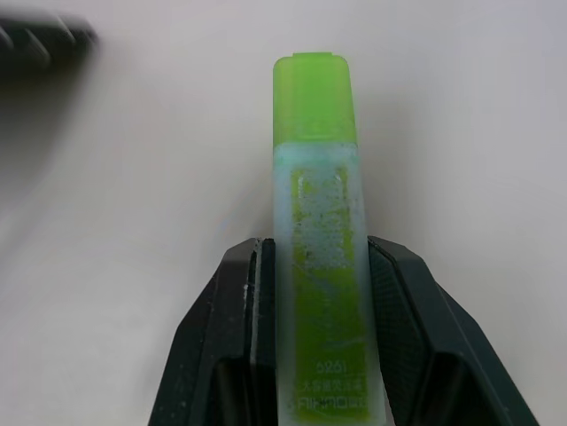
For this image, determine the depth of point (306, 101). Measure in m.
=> 0.094 metres.
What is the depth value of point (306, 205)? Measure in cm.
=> Somewhere near 8.6 centimetres.
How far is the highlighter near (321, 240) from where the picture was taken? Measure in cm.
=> Estimated at 8.3 centimetres.
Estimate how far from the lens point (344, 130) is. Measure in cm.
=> Somewhere near 9.2 centimetres.
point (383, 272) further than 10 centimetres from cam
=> nope
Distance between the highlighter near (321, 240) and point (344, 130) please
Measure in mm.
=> Roughly 31 millimetres.
